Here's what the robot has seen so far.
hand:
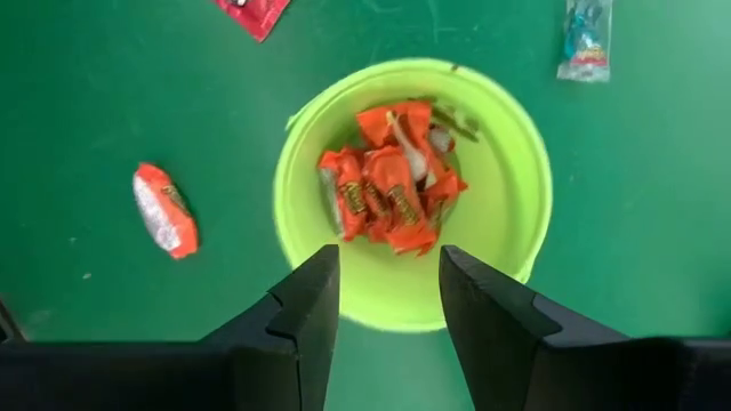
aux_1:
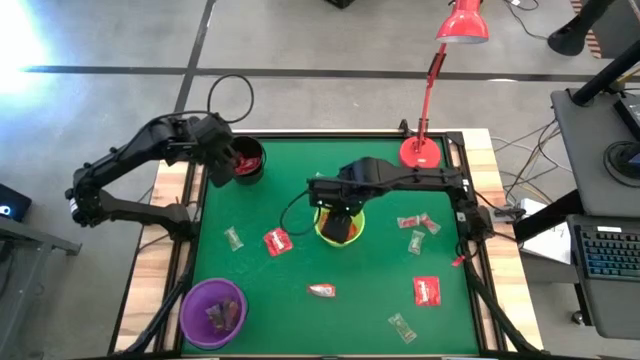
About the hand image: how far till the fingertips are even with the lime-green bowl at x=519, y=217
Something like 10.4 cm.
